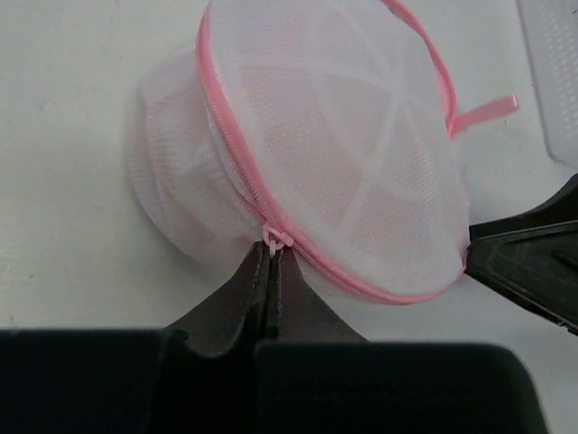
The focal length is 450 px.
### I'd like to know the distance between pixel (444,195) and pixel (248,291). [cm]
11.9 cm

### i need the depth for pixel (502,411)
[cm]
3.1 cm

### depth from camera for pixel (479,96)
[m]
0.494 m

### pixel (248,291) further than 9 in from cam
no

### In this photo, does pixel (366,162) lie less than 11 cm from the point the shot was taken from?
no

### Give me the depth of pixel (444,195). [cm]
19.0 cm

